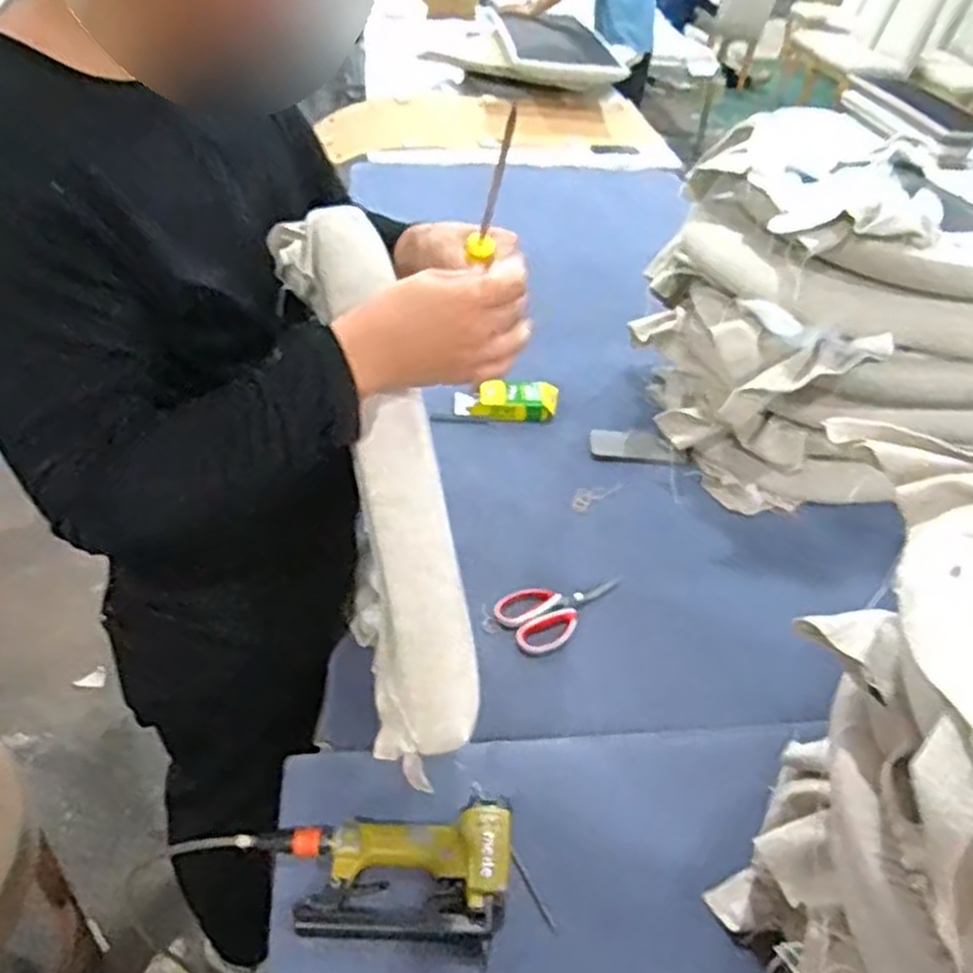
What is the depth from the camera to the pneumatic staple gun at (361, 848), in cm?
78.5
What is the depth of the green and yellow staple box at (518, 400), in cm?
145.3
